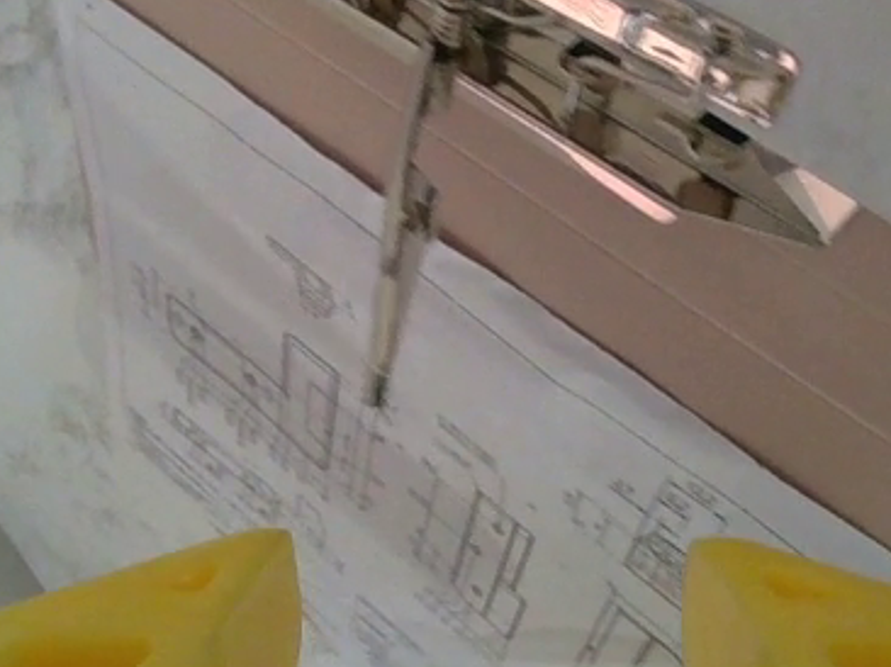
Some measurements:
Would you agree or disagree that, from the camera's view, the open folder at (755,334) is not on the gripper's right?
disagree

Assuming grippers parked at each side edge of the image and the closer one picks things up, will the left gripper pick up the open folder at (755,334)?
no

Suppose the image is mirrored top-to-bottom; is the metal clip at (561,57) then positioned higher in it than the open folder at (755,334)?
no

